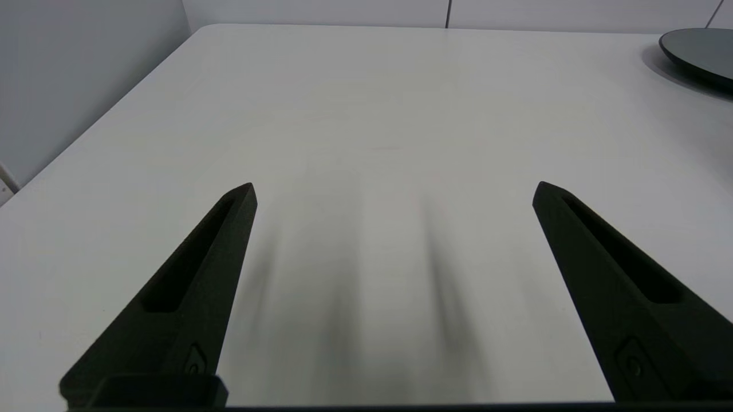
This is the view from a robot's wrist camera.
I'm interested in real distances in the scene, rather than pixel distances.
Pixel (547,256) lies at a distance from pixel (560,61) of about 0.36 m.
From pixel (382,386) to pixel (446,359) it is 0.03 m.
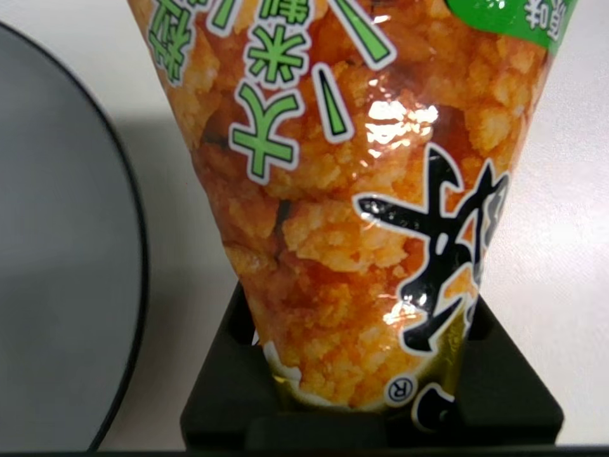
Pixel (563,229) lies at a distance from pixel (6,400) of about 0.24 m.
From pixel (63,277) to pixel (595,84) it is 0.24 m.
